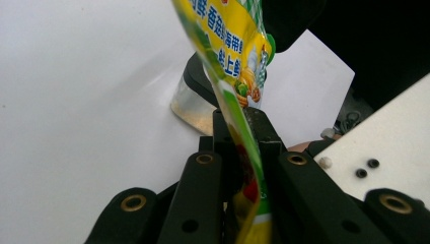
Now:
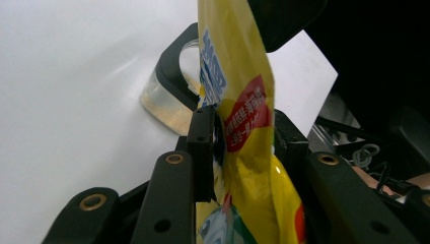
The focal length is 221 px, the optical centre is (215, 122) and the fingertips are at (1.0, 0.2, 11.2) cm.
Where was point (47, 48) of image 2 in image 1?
[92, 70]
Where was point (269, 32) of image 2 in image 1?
[278, 33]
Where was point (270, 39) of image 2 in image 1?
[280, 40]
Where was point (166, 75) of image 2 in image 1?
[193, 78]
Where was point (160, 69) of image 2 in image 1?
[188, 74]
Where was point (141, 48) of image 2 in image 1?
[168, 64]
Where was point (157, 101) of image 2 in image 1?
[185, 106]
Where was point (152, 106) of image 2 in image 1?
[181, 111]
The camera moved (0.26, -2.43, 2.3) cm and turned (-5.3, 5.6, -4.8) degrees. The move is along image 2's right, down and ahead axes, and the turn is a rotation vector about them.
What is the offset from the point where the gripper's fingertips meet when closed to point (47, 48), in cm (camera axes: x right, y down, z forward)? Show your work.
In image 1: (92, 70)
Lens distortion: small, but there's too little parallax to triangulate reliably
Depth by eye ≈ 20.6 cm
Right of the camera ≈ -15.8 cm
Down from the camera ≈ -7.0 cm
Offset = (right, down, depth) − fingertips = (-15.8, -7.0, 20.6) − (1.0, 0.2, 11.2) = (-16.8, -7.2, 9.4) cm
Between the fingers? no
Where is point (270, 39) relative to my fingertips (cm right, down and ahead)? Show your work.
In image 1: (280, 40)
Lens distortion: small
Without the rotation = (280, 40) rotated by (5.3, -5.6, 4.8) degrees = (267, 23)
Shift in y = 23 − 39 = -16 px
Pixels from centre = 23 − 122 = -99 px
Depth = (focal length × move down − pixels from centre × move ahead) ÷ shift = (221 × (-2.43) − (-99) × 2.3) ÷ (-16) = (-537.03 − (-227.7)) ÷ (-16) = -309.33 ÷ (-16) = 19.3 cm
Right of the camera = (x − centre x) × depth ÷ focal length = (270 − 215) × 19.3 ÷ 221 = 4.8 cm
Down from the camera = (y − centre y) × depth ÷ focal length = (39 − 122) × 19.3 ÷ 221 = -7.2 cm
Offset = (right, down, depth) − fingertips = (4.8, -7.2, 19.3) − (1.0, 0.2, 11.2) = (3.8, -7.4, 8.1) cm
Between the fingers? no
